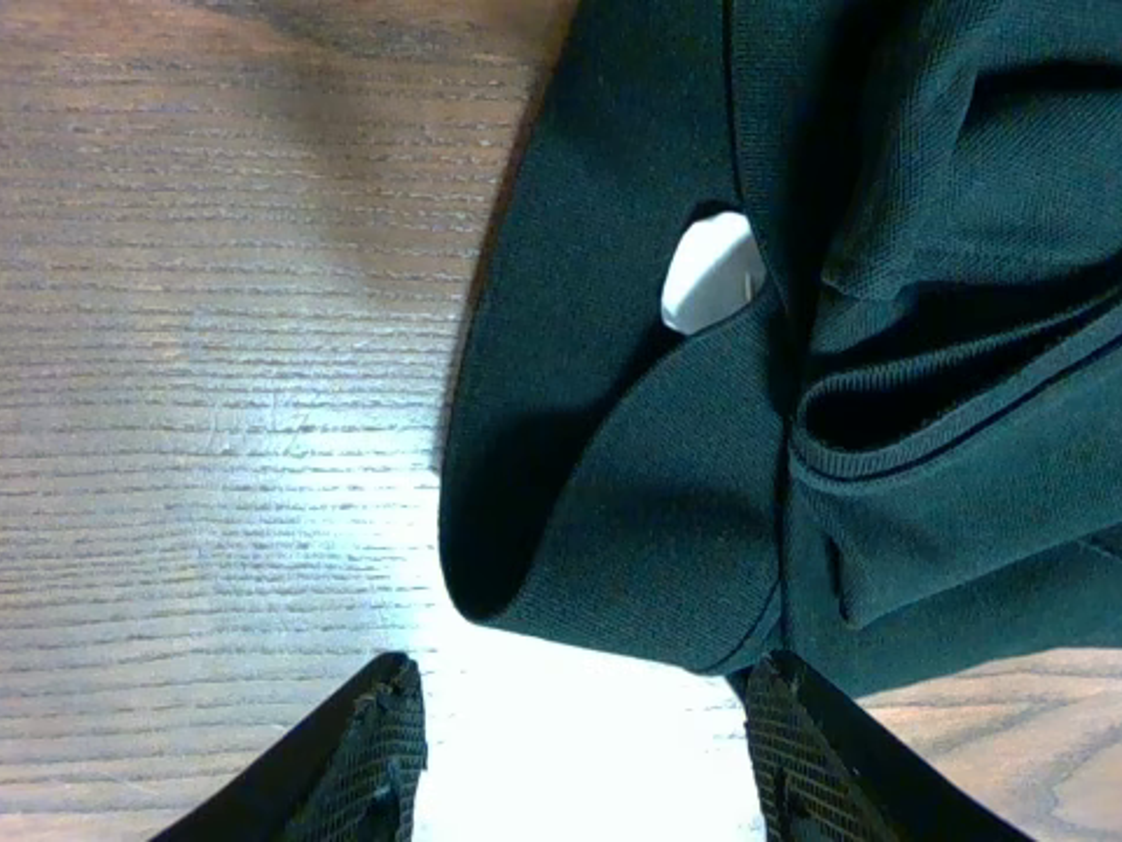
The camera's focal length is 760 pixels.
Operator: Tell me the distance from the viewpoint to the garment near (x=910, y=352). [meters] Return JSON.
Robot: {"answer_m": 0.152}
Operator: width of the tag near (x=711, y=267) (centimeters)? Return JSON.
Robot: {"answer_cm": 2.2}
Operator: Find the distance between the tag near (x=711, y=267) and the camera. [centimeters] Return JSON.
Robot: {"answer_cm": 16.6}
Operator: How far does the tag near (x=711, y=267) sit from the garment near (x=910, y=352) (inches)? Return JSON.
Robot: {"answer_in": 1.8}
